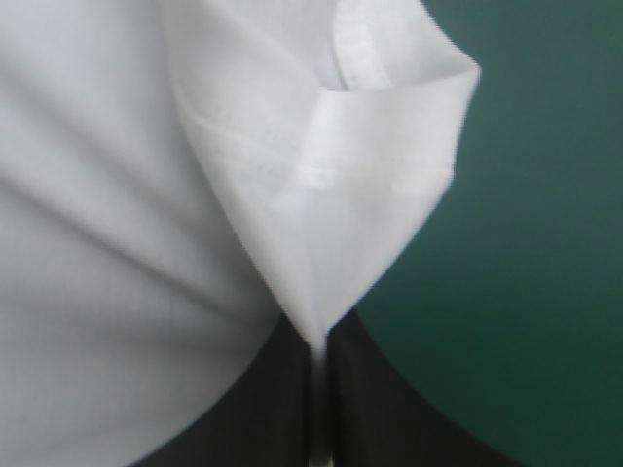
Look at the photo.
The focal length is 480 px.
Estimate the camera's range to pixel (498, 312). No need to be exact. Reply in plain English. The estimated depth of pixel (498, 312) from the camera is 171 mm.
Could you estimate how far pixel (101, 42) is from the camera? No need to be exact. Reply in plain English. The z-distance from the camera to pixel (101, 42) is 131 mm.
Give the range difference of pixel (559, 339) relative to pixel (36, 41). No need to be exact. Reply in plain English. Pixel (559, 339) is farther from the camera than pixel (36, 41) by 50 mm.
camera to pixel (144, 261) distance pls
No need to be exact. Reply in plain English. The depth of pixel (144, 261) is 147 mm.
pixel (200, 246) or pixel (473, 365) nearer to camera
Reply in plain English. Weighing pixel (200, 246) against pixel (473, 365) for camera distance, the nearer is pixel (200, 246).
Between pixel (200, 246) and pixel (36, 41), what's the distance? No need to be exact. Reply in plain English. The estimated distance from pixel (36, 41) to pixel (200, 246) is 70 mm.
